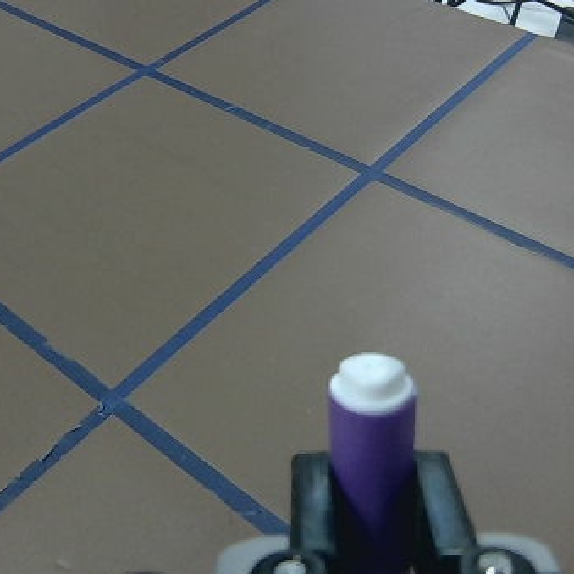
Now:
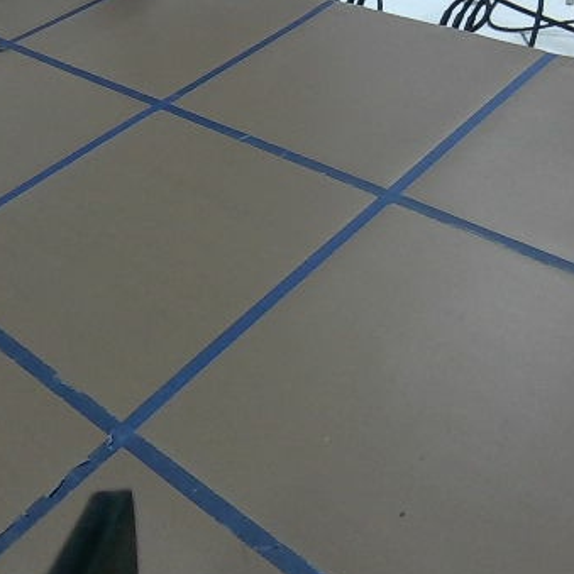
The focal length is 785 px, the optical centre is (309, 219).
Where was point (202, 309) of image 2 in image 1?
[189, 280]
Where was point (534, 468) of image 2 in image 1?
[502, 442]
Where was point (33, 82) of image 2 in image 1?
[15, 41]
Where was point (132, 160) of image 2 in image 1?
[118, 127]
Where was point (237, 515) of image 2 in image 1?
[224, 482]
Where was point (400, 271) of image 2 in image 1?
[381, 249]
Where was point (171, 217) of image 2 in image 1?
[158, 187]
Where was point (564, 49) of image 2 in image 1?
[544, 27]
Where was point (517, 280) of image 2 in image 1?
[492, 261]
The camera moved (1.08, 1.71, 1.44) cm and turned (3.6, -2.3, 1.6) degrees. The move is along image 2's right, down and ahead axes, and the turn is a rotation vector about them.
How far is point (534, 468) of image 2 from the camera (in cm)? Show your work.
In image 1: (502, 442)
Lens distortion: small
With the camera's turn undone = (502, 442) rotated by (-3.6, 2.3, -1.6) degrees = (547, 493)
Shift in y = 493 - 468 = 25 px
Pixels from centre = 493 - 219 = 274 px
Depth = (focal length · move down - pixels from centre · move ahead) / shift = (785 · 1.71 - 274 · 1.44) / 25 = (1342.35 - 394.56) / 25 = 947.79 / 25 = 37.9 cm
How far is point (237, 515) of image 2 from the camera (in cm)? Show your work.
In image 1: (224, 482)
Lens distortion: small
With the camera's turn undone = (224, 482) rotated by (-3.6, 2.3, -1.6) degrees = (262, 539)
Shift in x = 262 - 237 = 25 px
Pixels from centre = 262 - 309 = -47 px
Depth = (focal length · move right - pixels from centre · move ahead) / shift = (785 · 1.08 - (-47) · 1.44) / 25 = (847.8 - (-67.68)) / 25 = 915.48 / 25 = 36.6 cm
